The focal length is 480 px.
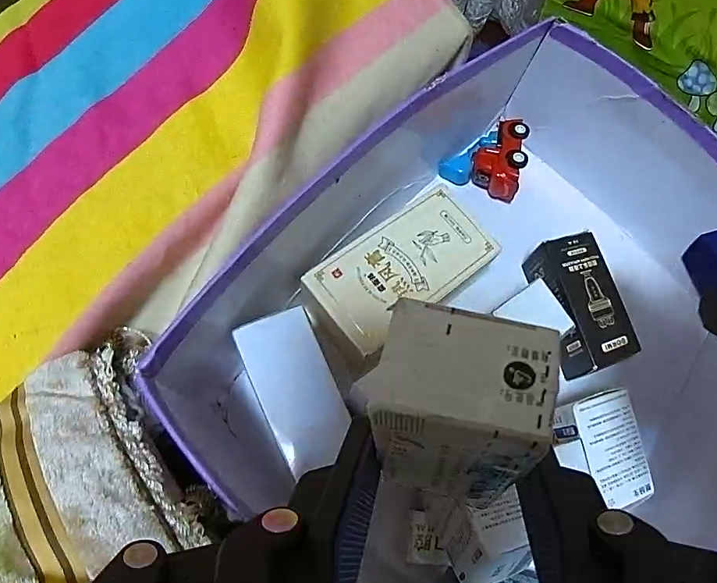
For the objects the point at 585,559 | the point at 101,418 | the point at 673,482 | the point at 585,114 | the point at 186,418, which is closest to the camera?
the point at 585,559

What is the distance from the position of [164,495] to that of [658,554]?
131mm

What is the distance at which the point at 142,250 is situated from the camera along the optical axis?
0.579 ft

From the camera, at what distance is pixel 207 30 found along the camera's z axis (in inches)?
8.00

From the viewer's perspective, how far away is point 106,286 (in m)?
0.170

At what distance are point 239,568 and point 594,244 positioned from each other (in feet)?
0.890

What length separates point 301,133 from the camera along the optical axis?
0.629 ft

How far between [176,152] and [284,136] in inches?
1.93

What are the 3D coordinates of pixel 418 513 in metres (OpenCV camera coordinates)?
(0.028, 0.117, 0.233)

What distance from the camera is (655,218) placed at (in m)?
0.297

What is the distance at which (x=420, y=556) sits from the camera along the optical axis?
224 millimetres

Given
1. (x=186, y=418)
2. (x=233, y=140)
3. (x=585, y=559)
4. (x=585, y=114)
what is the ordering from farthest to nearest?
(x=585, y=114), (x=233, y=140), (x=186, y=418), (x=585, y=559)

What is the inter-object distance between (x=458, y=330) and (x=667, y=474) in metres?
0.253

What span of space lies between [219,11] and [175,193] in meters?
0.098

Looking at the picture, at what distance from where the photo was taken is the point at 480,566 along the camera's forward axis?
0.181 meters

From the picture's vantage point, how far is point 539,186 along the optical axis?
1.081 feet

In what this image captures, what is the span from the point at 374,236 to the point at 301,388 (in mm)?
89

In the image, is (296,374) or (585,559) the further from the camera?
(296,374)

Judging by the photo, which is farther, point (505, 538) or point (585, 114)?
point (585, 114)

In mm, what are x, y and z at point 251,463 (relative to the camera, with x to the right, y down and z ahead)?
(-46, 71, 189)

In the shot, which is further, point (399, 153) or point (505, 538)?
point (399, 153)

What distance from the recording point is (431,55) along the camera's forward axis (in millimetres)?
230

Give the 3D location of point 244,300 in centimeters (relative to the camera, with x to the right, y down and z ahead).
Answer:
(-4.8, 0.4, 20.0)
